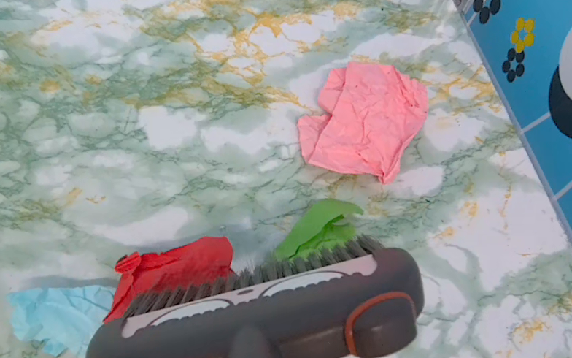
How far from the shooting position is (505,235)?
1.298 feet

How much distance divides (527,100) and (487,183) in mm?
149

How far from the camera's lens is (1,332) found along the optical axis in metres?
0.28

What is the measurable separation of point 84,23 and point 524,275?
16.20 inches

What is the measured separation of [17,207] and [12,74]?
4.76 inches

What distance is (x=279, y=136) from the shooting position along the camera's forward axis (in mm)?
405

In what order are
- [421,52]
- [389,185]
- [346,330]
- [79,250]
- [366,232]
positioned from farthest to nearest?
[421,52] > [389,185] > [366,232] > [79,250] > [346,330]

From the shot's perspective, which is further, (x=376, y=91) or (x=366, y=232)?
(x=376, y=91)

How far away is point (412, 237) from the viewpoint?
37.9 cm

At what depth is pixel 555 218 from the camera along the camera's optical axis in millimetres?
414

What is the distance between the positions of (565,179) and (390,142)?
197 millimetres

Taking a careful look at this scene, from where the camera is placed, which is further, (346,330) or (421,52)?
(421,52)

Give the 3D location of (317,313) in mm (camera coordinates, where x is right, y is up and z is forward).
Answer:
(10, -40, 157)

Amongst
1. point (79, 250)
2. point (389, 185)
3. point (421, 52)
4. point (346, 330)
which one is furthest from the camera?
point (421, 52)

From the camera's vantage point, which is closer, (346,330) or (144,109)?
(346,330)

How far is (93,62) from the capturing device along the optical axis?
1.339 feet

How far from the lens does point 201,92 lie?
0.41 m

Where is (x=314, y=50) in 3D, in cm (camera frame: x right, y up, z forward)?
(2.5, 11.2, 46.5)

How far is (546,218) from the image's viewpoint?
1.354 ft

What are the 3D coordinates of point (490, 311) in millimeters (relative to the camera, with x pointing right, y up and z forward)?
(143, -88, 358)

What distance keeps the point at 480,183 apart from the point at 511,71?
18.3cm

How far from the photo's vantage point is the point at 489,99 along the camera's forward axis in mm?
473

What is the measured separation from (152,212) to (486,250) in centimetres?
25.1
